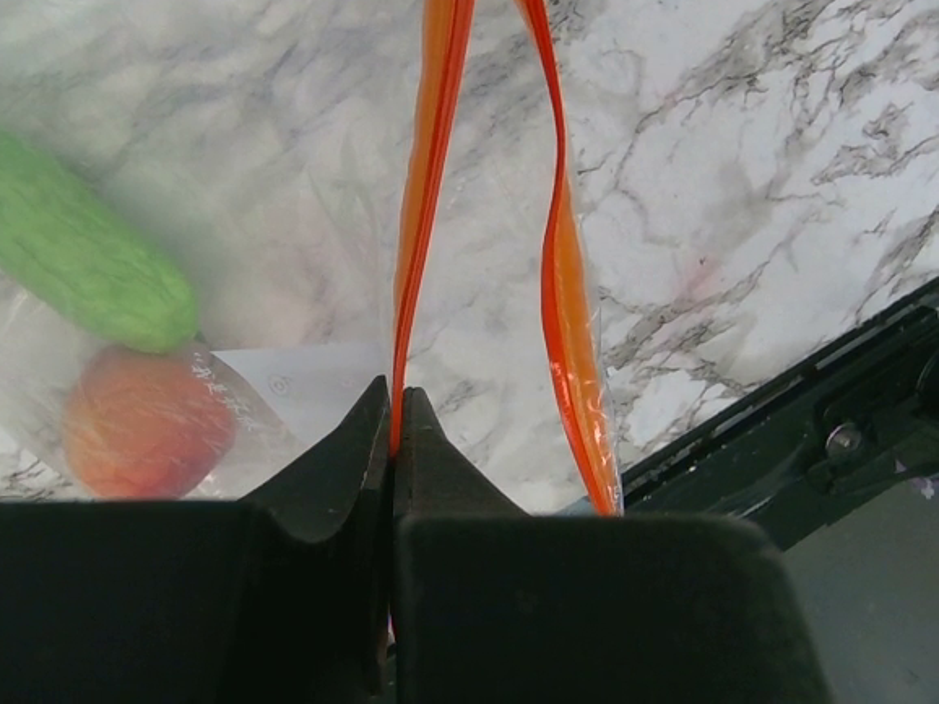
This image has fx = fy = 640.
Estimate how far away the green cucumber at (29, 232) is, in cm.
27.1
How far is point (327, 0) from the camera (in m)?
0.267
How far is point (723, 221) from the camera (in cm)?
36.2
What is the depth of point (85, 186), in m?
0.264
